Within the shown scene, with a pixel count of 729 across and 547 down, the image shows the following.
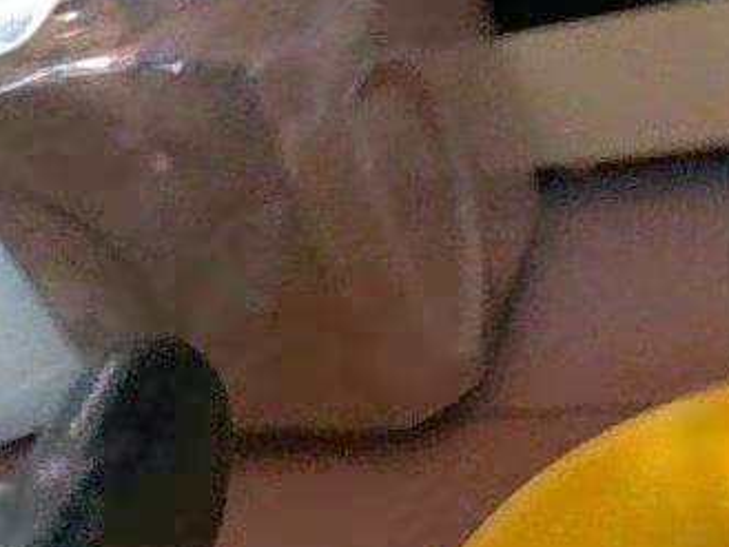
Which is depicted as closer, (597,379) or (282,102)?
(282,102)

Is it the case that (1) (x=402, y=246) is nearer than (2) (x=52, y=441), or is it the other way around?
(2) (x=52, y=441)

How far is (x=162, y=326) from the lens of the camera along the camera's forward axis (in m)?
0.22

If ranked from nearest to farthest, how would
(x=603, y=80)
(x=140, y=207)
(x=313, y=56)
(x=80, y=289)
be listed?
1. (x=313, y=56)
2. (x=140, y=207)
3. (x=80, y=289)
4. (x=603, y=80)

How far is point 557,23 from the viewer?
0.839 feet

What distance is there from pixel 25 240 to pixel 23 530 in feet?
0.55

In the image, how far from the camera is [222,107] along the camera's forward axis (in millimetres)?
179

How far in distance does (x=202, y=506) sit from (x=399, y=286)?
11.7cm

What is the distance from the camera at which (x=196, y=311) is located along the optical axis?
21.5cm

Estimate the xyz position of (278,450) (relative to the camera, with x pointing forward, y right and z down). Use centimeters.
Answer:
(24.1, -2.3, 4.8)

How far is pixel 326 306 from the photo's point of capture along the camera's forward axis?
0.667 ft

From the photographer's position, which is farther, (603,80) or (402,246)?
(603,80)

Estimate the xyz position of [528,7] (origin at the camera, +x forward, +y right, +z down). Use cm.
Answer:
(25.6, 4.6, -7.5)

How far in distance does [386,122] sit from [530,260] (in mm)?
95

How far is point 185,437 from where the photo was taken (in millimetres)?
87

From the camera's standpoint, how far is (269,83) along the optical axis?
176mm

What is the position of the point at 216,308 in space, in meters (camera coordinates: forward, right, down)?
(0.212, -0.034, 0.009)

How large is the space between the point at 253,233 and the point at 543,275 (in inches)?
4.03

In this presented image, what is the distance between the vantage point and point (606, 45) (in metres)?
0.25

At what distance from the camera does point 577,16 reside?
253mm

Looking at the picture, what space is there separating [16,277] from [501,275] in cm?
13.5

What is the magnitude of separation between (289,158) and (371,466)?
84 millimetres

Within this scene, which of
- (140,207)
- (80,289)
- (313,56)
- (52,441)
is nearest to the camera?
(52,441)
